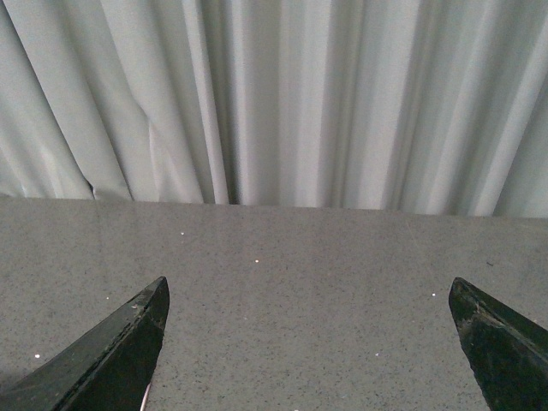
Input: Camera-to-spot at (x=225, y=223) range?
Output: 646 millimeters
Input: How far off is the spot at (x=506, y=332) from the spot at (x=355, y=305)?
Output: 408 millimeters
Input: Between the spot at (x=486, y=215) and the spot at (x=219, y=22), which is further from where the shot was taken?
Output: the spot at (x=486, y=215)
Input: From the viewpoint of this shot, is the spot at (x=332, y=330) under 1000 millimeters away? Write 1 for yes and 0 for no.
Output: 1
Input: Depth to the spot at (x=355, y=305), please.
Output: 467 millimeters
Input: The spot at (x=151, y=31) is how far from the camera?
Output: 547 millimeters
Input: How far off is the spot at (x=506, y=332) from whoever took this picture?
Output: 77 millimeters
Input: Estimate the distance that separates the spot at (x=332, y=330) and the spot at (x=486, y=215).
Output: 456 millimeters
